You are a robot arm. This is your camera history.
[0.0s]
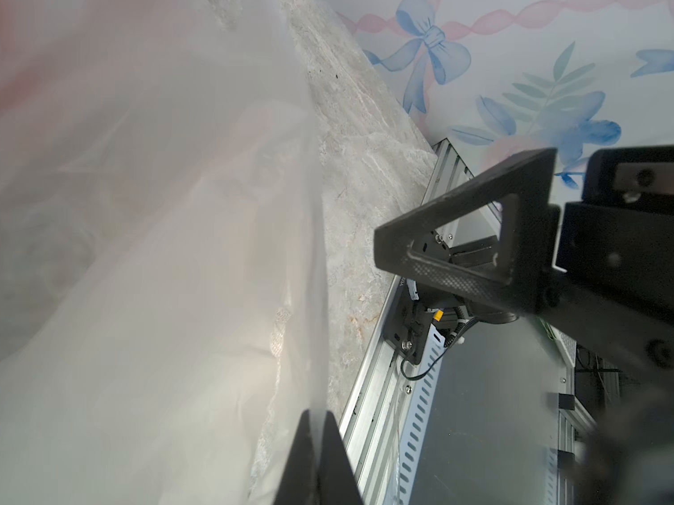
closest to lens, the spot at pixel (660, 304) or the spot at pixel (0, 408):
the spot at pixel (660, 304)
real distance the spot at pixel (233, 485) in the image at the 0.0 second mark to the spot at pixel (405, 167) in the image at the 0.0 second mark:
43.1 cm
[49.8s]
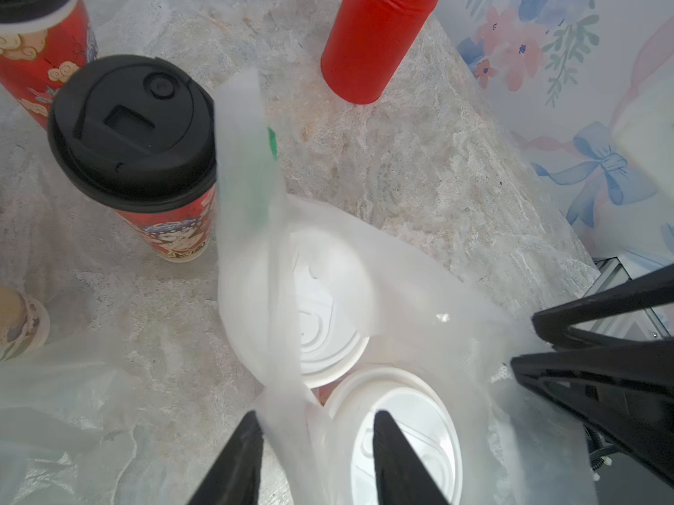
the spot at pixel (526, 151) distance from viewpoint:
60.7 cm
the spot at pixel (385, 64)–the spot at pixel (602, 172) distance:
42.5 cm
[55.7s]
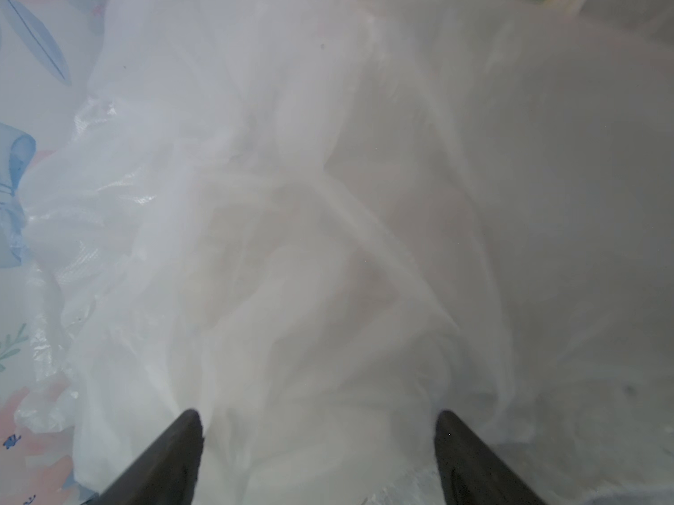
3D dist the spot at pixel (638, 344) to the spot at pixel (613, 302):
1.1 cm
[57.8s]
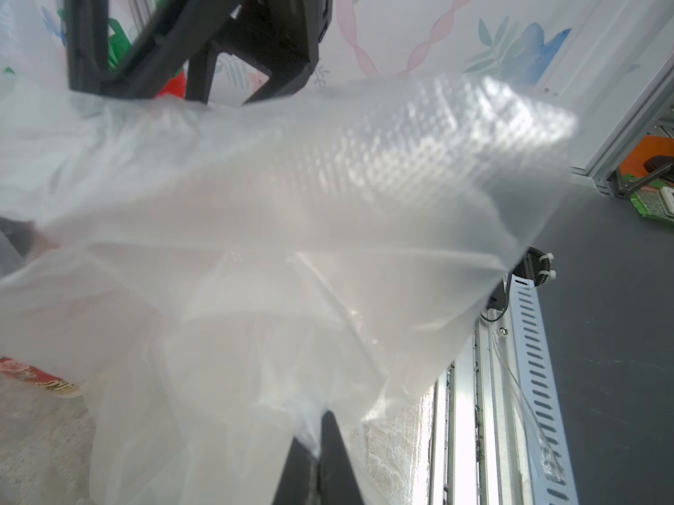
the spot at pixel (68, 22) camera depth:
7.7 cm
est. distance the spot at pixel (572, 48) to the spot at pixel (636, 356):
34.5 cm
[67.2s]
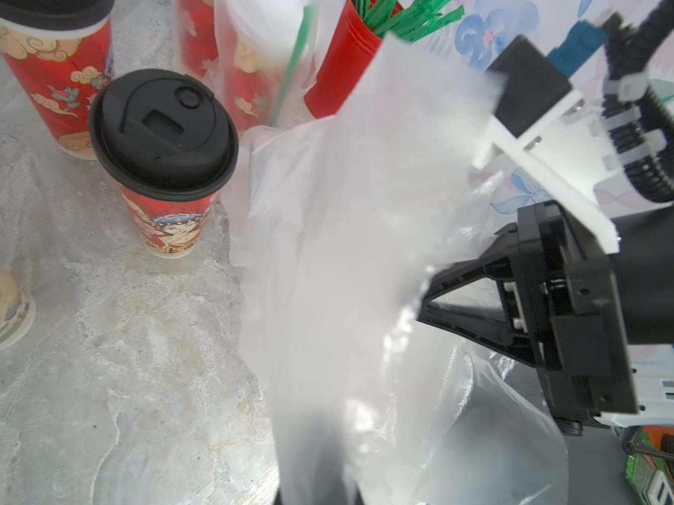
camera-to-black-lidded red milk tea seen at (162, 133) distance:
18.1 cm
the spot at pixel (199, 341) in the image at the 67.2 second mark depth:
31.4 cm
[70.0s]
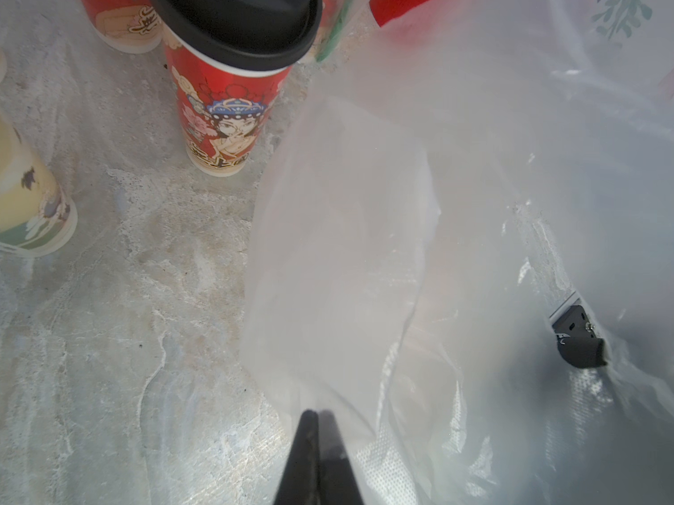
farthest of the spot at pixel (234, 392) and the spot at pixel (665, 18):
the spot at pixel (665, 18)
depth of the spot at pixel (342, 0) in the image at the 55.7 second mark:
13.7 cm
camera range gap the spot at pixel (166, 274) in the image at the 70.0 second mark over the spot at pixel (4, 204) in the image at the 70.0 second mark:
11.3 cm
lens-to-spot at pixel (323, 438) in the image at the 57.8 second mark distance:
7.7 cm
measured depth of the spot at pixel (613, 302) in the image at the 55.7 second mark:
8.8 cm
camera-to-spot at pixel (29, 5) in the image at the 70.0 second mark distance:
24.3 cm
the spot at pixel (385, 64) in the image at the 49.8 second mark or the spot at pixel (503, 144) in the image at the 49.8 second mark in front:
the spot at pixel (385, 64) in the image at the 49.8 second mark
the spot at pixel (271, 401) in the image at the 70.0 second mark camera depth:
27.5 cm
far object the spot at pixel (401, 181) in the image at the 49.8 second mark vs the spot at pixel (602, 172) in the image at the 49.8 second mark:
the spot at pixel (602, 172) in the image at the 49.8 second mark
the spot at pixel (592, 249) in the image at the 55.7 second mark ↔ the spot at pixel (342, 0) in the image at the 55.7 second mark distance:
13.7 cm
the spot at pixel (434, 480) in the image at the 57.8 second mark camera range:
28.2 cm
